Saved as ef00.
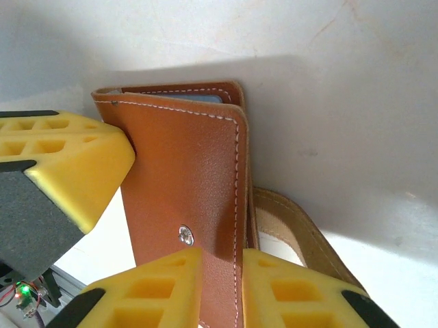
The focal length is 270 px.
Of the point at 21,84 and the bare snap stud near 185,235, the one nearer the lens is the bare snap stud near 185,235.
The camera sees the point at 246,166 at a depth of 80 millimeters.
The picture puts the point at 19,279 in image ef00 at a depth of 113 millimeters.
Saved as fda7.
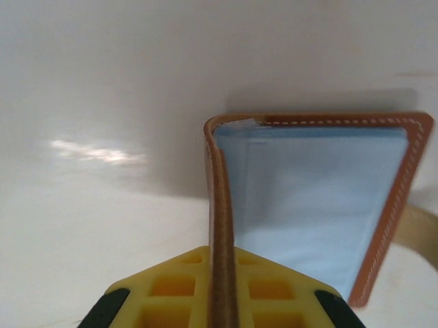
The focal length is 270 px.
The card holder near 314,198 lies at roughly 106 millimeters from the camera.
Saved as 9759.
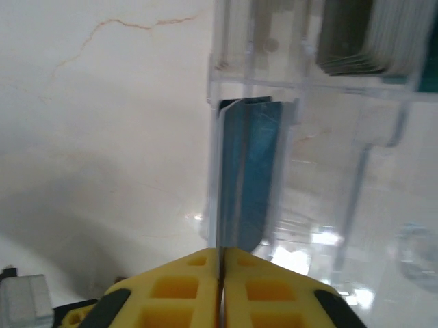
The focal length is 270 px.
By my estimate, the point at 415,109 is 143 millimeters from the camera.
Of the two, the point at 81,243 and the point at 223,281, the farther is the point at 81,243.
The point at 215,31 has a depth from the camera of 164 millimeters.
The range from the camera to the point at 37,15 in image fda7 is 83 millimeters.
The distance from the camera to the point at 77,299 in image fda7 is 138 millimeters.
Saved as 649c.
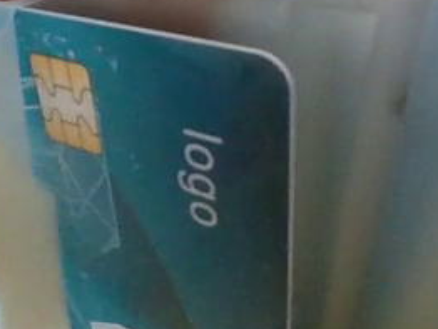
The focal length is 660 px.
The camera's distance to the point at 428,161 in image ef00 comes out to 73 millimeters.
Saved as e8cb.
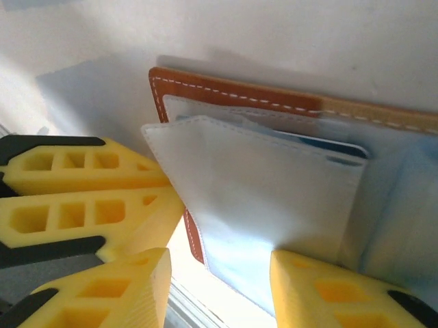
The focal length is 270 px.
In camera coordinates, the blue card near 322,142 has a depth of 63 millimeters.
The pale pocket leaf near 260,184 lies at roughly 79 millimeters from the camera.
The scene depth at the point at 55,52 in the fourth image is 69 millimeters.
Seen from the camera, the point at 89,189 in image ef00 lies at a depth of 103 millimeters.
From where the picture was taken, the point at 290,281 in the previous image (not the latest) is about 71 millimeters away.
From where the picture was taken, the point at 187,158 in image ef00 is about 94 millimeters away.
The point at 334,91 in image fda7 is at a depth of 98 millimeters.
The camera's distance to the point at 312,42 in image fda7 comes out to 90 millimeters.
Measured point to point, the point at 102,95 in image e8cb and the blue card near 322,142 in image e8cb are 104 millimeters apart.
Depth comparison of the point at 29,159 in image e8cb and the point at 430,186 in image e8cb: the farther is the point at 29,159 in image e8cb.
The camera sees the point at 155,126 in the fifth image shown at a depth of 85 millimeters.
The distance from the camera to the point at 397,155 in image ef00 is 76 millimeters.
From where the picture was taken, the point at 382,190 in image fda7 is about 107 millimeters away.
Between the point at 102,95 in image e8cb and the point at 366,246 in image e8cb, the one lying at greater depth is the point at 102,95 in image e8cb.
